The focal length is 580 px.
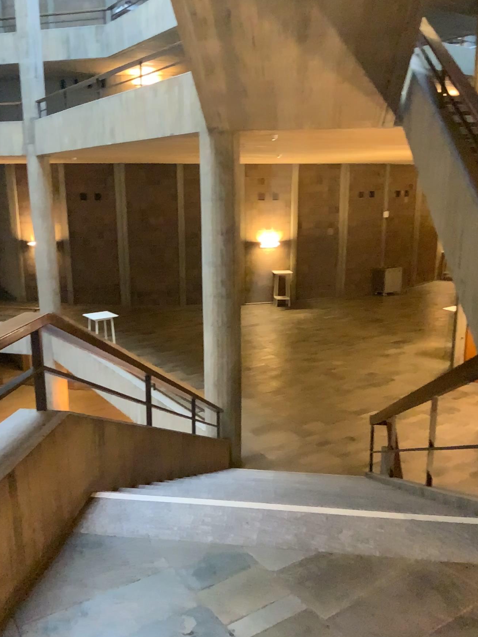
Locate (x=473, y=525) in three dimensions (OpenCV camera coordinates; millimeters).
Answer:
(1043, 926, 2611)

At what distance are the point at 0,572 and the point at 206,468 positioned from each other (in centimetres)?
285

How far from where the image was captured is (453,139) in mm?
4436

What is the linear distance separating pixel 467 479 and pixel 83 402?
87.0 inches

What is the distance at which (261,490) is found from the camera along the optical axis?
371 cm

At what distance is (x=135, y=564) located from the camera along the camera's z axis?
2.33m

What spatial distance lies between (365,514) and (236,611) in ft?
2.85

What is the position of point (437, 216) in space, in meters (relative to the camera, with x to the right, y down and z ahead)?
(1.47, -0.76, 4.33)

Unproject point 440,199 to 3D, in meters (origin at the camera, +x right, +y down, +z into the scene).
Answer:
(1.49, -0.88, 4.31)

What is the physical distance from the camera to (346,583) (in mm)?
2238

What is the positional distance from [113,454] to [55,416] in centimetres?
71

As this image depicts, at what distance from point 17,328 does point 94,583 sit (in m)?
1.04

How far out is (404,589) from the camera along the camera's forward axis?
221cm

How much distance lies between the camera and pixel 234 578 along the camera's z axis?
2.26 metres

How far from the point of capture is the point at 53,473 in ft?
7.95

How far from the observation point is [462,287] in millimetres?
4374

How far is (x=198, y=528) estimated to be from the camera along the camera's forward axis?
2575 mm
